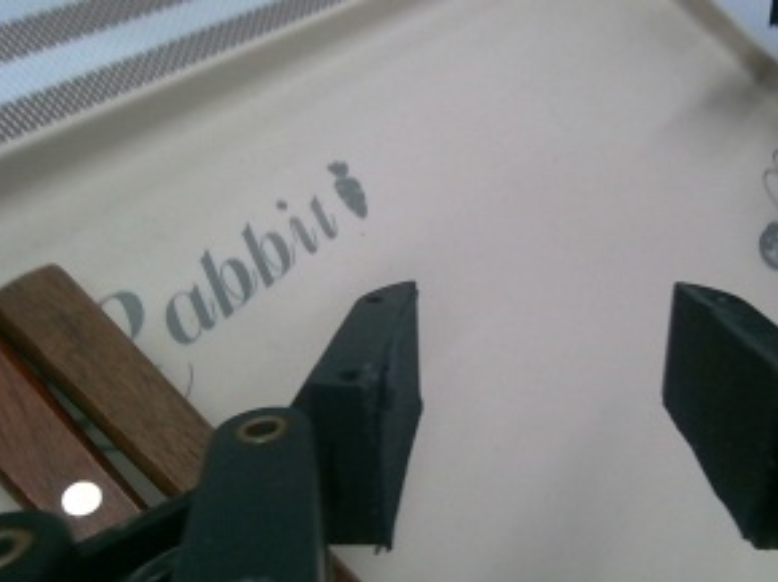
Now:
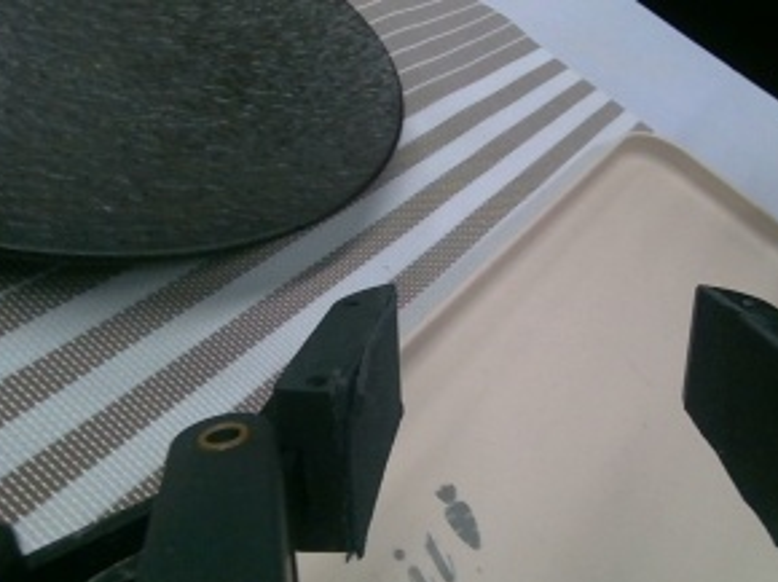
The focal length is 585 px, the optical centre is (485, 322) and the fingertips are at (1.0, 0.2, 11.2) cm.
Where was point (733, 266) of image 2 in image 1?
[668, 59]
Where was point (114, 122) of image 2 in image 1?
out of view
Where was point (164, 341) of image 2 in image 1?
out of view
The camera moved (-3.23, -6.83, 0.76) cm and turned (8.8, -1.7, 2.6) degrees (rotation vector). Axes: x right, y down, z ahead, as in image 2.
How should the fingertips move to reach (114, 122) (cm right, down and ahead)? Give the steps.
Match in image 1: out of view, so can't triangulate
Estimated depth ~ 19.8 cm
Right of the camera ~ -12.7 cm
Down from the camera ~ -6.9 cm
From the fingertips = (right, down, depth) - fingertips = (-12.7, -6.9, 19.8) - (1.0, 0.2, 11.2) = (-13.7, -7.1, 8.6) cm
Between the fingers? no
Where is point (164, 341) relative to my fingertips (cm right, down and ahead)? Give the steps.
Match in image 1: out of view, so can't triangulate
Estimated depth ~ 17.2 cm
Right of the camera = (x - centre x) * depth / focal length = (164 - 485) * 17.2 / 585 = -9.4 cm
Down from the camera = (y - centre y) * depth / focal length = (341 - 322) * 17.2 / 585 = 0.6 cm
From the fingertips = (right, down, depth) - fingertips = (-9.4, 0.6, 17.2) - (1.0, 0.2, 11.2) = (-10.4, 0.4, 6.0) cm
Between the fingers? no
